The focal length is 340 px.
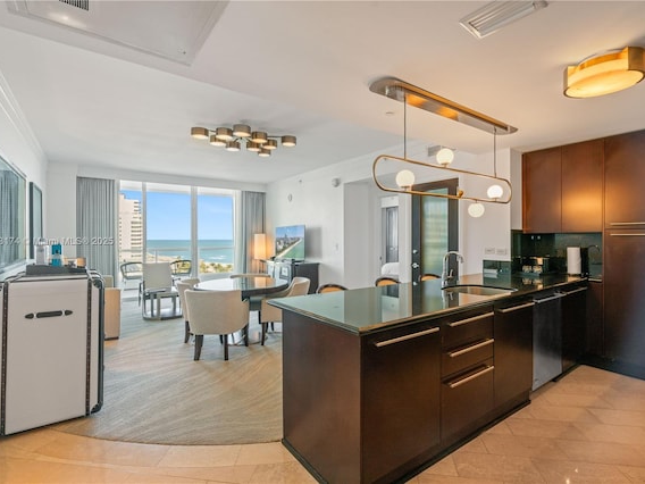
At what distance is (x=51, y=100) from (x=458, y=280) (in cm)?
445

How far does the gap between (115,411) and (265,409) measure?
113 centimetres

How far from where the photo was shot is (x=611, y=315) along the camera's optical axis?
3.30 meters

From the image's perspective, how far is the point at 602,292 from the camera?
3.36 meters

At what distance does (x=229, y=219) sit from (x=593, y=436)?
25.5ft

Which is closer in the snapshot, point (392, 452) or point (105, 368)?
point (392, 452)

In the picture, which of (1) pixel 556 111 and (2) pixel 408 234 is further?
(2) pixel 408 234

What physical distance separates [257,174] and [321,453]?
6.23 meters

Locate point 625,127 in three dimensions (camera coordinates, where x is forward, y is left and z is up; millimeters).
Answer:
(3010, -2734, 1031)

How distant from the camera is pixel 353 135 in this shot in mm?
4584

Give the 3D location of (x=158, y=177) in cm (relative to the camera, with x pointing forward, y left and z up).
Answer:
(733, 347, 136)

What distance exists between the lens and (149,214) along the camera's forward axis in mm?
7618

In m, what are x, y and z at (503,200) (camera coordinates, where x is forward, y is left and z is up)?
(3.83, -2.06, 0.47)

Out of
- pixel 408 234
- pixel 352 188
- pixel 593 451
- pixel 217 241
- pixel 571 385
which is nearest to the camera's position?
pixel 593 451

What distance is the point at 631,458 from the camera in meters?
2.02

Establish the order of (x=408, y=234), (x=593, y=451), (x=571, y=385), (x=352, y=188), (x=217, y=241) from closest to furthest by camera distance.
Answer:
(x=593, y=451), (x=571, y=385), (x=408, y=234), (x=352, y=188), (x=217, y=241)

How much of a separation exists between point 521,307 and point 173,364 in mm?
3344

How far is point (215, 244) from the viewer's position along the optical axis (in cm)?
839

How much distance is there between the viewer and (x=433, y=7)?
147 cm

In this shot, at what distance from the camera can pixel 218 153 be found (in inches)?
222

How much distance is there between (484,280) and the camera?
131 inches

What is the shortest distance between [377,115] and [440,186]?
2350 mm

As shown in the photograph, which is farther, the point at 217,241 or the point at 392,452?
the point at 217,241
